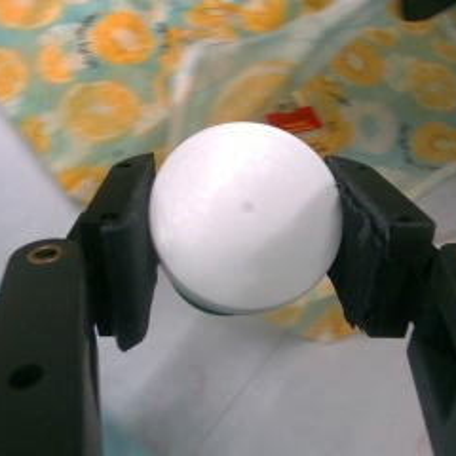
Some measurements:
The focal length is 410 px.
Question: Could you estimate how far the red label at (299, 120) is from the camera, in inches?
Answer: It's 11.2 in away.

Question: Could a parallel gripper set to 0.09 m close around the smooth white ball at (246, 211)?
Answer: Yes

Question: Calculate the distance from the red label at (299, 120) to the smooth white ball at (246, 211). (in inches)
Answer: roughly 8.2 in

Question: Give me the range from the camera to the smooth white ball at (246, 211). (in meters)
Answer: Somewhere near 0.095 m.

